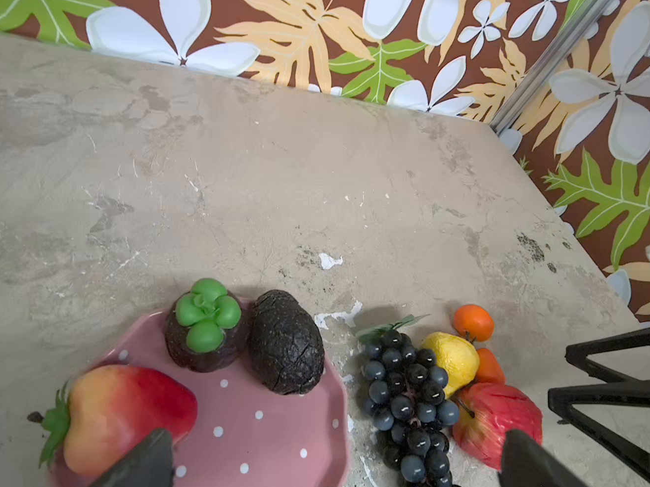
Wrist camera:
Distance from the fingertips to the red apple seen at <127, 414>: 15.5 cm.
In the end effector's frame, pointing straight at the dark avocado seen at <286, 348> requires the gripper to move down.
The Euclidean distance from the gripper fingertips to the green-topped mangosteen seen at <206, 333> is 15.5 cm.
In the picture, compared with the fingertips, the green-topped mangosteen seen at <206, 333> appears higher.
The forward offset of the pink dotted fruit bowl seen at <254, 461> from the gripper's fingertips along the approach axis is 9.4 cm.
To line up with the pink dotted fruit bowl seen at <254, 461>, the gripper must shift left.
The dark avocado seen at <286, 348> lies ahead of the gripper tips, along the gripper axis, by 12.6 cm.
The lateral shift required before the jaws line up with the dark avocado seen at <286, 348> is 3.7 cm left.
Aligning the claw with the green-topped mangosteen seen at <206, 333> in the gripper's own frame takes 8.7 cm left and 5.3 cm down.
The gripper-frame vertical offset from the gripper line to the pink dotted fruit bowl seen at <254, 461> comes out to 14.5 cm down.
